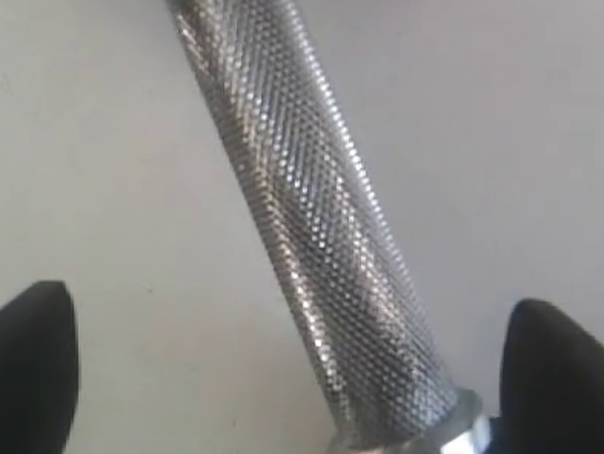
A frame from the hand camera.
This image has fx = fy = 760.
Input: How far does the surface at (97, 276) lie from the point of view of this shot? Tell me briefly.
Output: Close to 20.1 centimeters.
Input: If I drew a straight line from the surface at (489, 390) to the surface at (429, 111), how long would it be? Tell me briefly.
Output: Around 7.5 centimeters.
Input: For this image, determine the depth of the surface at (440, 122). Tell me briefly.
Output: Close to 19.9 centimeters.
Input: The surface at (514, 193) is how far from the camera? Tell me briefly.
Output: Around 20.0 centimeters.
